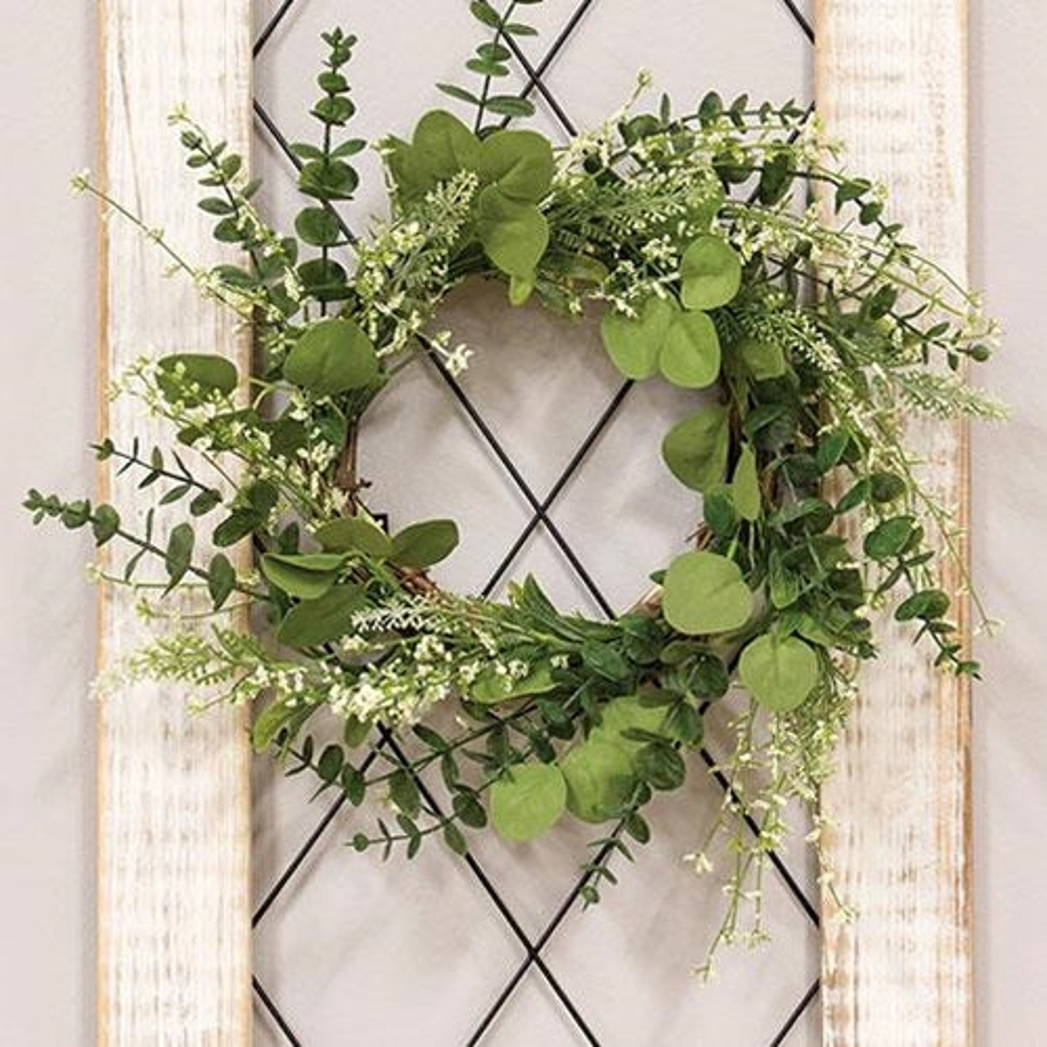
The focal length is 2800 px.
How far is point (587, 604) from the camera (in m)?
1.300
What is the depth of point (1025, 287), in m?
1.319
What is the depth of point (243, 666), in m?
1.246
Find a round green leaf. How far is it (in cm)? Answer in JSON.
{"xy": [331, 359], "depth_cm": 121.2}
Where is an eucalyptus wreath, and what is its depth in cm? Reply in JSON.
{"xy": [679, 310], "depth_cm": 123.2}
